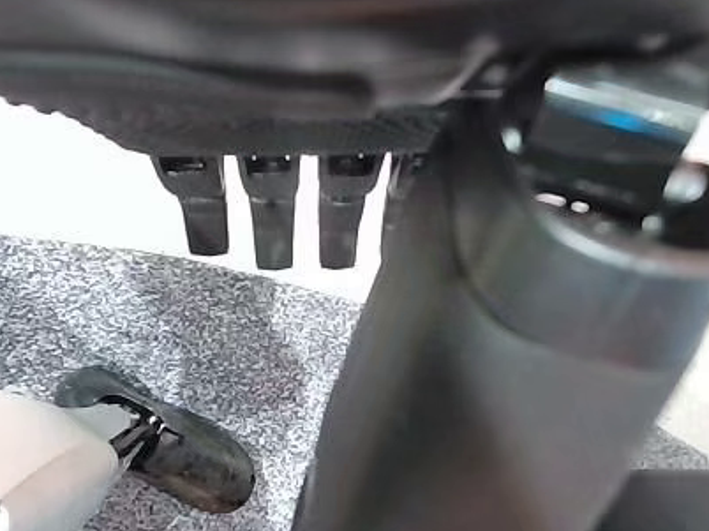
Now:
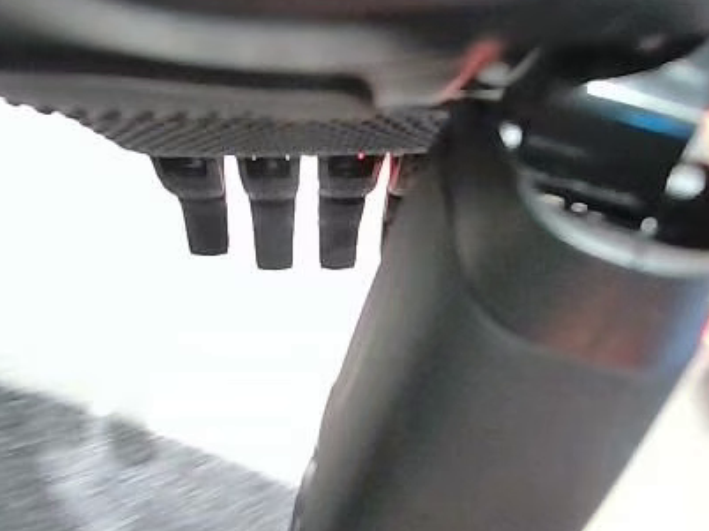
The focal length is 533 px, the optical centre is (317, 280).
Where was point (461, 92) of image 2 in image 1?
on the gripper
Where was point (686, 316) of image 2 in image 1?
on the gripper
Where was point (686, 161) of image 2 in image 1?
on the gripper
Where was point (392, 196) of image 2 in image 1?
on the gripper
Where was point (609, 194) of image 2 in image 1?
on the gripper
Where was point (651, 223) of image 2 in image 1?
on the gripper
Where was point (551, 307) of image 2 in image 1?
on the gripper
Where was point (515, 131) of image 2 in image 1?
on the gripper
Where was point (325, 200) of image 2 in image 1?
on the gripper
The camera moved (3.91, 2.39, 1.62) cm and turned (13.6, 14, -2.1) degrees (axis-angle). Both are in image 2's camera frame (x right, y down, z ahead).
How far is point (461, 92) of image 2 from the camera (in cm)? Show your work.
In image 1: it moves with the camera, so can't triangulate
Estimated depth ~ 6.0 cm
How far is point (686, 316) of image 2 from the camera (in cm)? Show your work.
In image 1: it moves with the camera, so can't triangulate
Estimated depth ~ 4.8 cm
